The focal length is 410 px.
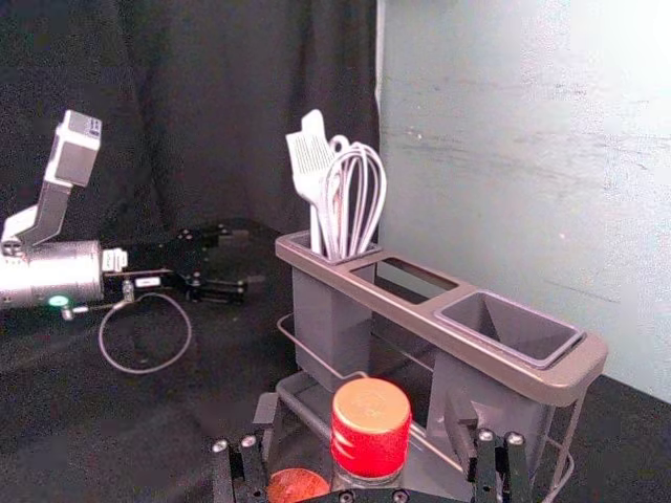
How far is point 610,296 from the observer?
0.686 meters

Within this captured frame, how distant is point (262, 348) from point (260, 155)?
1.762ft

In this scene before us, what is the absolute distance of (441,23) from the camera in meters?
0.775

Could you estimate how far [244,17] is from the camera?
2.521 feet

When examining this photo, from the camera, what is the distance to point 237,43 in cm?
78.1

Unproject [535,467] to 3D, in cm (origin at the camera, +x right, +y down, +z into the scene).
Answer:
(11.5, 12.4, 23.5)

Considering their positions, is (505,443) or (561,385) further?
(561,385)

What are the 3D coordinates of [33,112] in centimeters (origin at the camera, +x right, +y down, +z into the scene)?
(-48.4, -22.5, 65.6)

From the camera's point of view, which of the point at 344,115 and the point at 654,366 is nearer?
the point at 654,366

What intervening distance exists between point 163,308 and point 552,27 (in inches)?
28.30

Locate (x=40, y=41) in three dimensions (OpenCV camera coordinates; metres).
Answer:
(-0.453, -0.325, 0.629)

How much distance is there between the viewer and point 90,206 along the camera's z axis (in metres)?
0.735

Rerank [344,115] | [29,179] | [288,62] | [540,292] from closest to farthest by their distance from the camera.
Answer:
[29,179] → [540,292] → [288,62] → [344,115]

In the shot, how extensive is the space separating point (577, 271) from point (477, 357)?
61.9 centimetres

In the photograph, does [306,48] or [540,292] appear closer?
[540,292]

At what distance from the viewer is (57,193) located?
310 mm

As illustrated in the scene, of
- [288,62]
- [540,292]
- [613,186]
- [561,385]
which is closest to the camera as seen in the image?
[561,385]

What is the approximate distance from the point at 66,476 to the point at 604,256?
76.7 cm

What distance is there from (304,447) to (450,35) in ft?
2.471

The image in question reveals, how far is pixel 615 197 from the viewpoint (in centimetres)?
64.3

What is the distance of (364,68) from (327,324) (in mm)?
720

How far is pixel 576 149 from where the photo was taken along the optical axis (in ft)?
2.185

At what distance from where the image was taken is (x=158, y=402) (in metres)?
0.392
